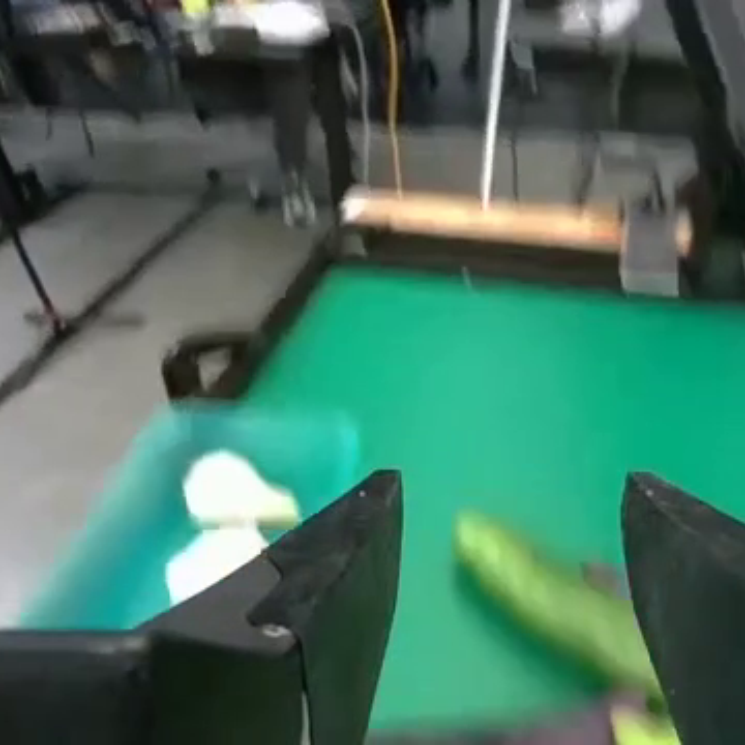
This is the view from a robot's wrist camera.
1. Looking at this frame, how far are the fingertips from the cucumber at (x=582, y=619)?
23.8 cm
2. how far is the teal bin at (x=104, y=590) off the gripper centerline, left or right?
19.8 cm left
3. How far ahead of the fingertips is the teal bin, measured along the gripper's pointing direction?
19.7 cm
4. Tell me the up/down offset of the teal bin relative to the end effector's line of sight in the wrist image.
17.1 cm down
